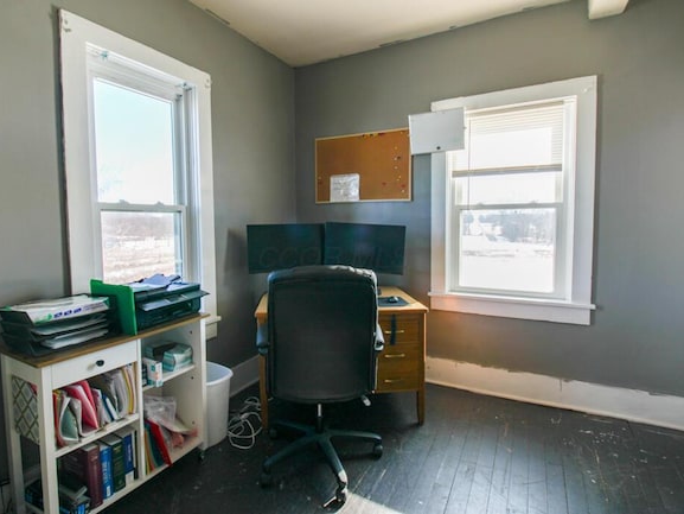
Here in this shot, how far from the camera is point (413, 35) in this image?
9.12 feet

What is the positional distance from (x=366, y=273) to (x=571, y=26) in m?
2.14

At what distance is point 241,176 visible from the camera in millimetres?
2768

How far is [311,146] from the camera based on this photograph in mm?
3302

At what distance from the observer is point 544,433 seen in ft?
7.35

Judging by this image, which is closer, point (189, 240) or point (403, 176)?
point (189, 240)

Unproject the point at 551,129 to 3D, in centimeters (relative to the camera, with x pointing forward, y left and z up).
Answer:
(253, -140, 85)

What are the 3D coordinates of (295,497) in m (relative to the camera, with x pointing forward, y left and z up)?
(1.72, 0.21, -1.10)

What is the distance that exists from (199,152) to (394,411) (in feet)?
6.94

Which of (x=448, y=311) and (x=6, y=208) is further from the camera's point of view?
(x=448, y=311)

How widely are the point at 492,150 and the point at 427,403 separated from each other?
1.84m

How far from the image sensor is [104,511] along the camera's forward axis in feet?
5.29

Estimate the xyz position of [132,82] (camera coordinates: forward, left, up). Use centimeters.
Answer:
(205, 116, 96)

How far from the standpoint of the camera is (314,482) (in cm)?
182

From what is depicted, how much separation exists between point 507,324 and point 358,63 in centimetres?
233

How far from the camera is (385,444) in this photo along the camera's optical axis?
7.00ft

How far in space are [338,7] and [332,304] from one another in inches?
75.8

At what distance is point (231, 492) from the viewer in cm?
175

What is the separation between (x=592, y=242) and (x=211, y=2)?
2.80 meters

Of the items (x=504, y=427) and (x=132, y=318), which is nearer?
(x=132, y=318)

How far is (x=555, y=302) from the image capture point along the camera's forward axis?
99.8 inches
